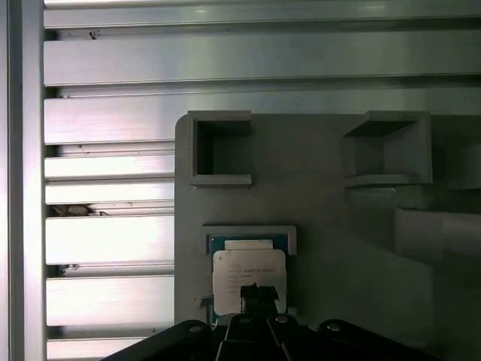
(1) Width across the grey holder at (x=388, y=148), please.
Solution: 50mm.
(2) How far back from the lens is the grey holder at (x=388, y=148)?
Solution: 185mm.
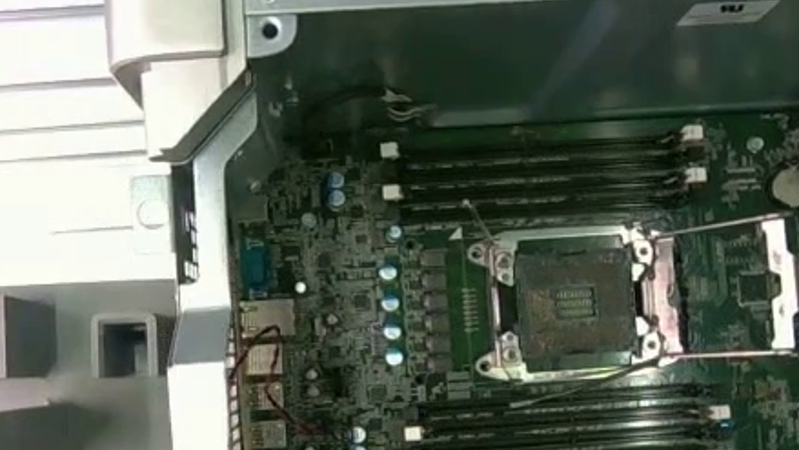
(3) Width across the CPU socket, please.
Solution: 92mm.
(4) How far back from the lens is the CPU socket?
Solution: 358mm.
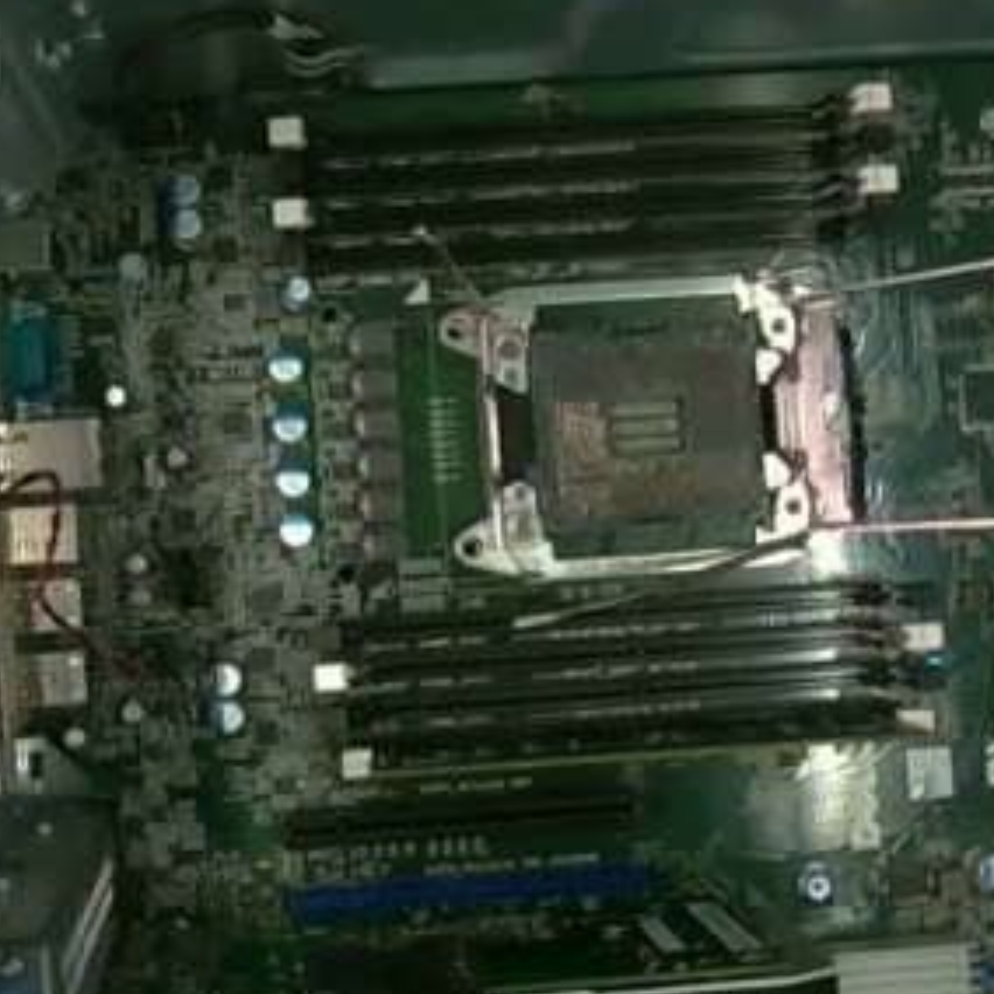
(5) How far back from the lens is the CPU socket?
Solution: 357mm.
